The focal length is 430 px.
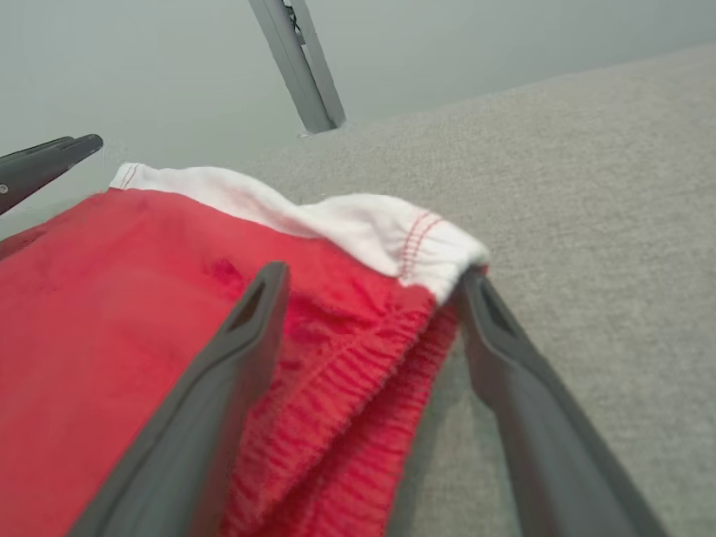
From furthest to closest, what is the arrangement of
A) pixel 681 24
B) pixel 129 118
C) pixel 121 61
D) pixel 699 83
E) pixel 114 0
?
1. pixel 129 118
2. pixel 121 61
3. pixel 114 0
4. pixel 681 24
5. pixel 699 83

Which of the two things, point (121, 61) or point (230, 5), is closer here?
point (230, 5)

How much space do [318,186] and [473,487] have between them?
0.163 metres

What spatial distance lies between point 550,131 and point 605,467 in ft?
0.575

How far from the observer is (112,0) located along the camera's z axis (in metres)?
0.512

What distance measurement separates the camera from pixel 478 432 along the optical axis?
105mm

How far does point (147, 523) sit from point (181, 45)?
24.26 inches

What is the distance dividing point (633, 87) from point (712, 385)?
176mm

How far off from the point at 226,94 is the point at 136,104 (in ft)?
0.461

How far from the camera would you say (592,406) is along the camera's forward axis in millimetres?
100

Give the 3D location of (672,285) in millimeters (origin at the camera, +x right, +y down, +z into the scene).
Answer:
(90, 5, 116)

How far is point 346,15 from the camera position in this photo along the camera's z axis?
1.601 feet

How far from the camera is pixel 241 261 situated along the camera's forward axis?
0.153 meters

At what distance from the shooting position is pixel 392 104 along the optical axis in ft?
1.825

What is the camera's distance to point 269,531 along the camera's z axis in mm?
90

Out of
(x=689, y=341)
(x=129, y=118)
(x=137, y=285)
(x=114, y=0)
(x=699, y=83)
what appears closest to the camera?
(x=689, y=341)

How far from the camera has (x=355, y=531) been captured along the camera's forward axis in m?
0.090

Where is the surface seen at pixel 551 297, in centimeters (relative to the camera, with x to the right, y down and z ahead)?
(5.8, 0.9, 12.6)

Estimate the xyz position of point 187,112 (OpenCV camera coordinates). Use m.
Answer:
(-0.245, -0.225, 0.609)

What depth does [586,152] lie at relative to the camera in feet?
0.569

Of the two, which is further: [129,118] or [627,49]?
[129,118]

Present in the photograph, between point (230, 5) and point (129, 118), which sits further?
point (129, 118)

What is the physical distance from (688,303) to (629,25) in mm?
486
